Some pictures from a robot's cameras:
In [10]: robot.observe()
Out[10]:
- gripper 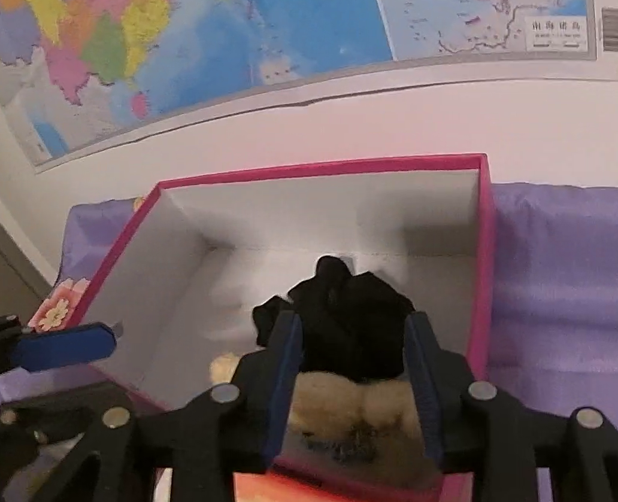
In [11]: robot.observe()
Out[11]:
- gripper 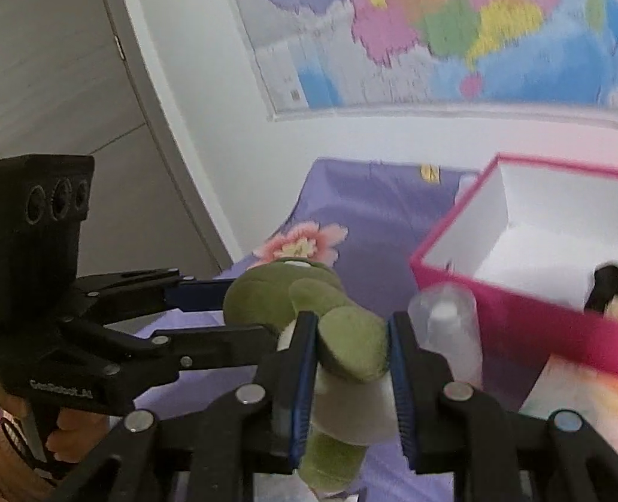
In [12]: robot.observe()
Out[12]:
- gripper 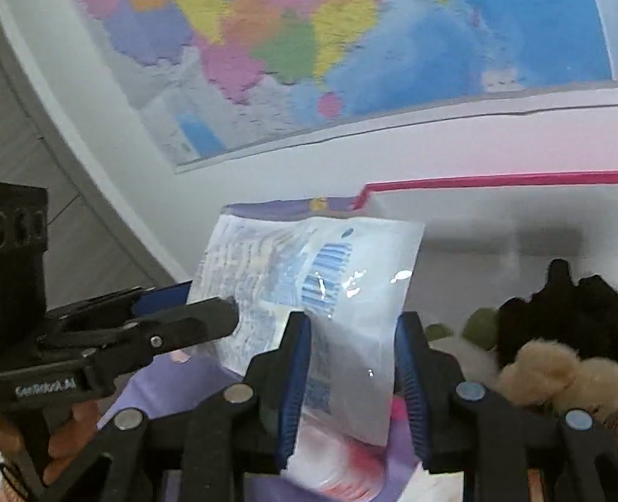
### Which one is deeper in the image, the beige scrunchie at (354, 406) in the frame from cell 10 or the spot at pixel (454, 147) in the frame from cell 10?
spot at pixel (454, 147) in the frame from cell 10

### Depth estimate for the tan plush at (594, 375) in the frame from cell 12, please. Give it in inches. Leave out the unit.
5.4

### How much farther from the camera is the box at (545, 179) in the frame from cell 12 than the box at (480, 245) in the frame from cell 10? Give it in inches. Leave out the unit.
2.5

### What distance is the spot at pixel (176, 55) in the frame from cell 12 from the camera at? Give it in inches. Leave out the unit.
18.2

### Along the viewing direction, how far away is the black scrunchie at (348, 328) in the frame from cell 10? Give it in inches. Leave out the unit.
7.9

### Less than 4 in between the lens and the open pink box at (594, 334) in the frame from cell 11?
No.

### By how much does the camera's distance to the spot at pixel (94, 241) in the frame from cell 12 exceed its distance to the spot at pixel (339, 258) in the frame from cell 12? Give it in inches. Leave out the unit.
46.5

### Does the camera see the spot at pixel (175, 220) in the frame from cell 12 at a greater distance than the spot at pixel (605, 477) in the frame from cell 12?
Yes.

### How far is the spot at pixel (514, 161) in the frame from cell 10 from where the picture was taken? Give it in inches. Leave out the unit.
8.9

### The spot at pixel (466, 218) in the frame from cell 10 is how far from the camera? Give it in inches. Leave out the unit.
8.8

